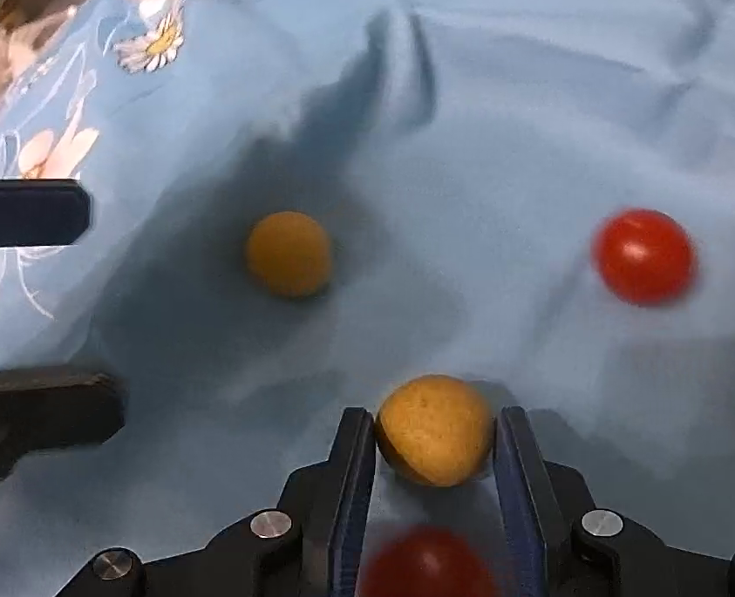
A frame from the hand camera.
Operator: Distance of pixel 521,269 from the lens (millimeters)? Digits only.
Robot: 153
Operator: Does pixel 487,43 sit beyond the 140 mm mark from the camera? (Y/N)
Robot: Y
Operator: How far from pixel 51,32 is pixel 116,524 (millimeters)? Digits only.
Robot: 671
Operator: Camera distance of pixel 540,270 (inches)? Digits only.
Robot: 6.0
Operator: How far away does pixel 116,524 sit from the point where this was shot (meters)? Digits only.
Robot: 0.138
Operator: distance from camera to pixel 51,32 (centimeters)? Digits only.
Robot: 55.0
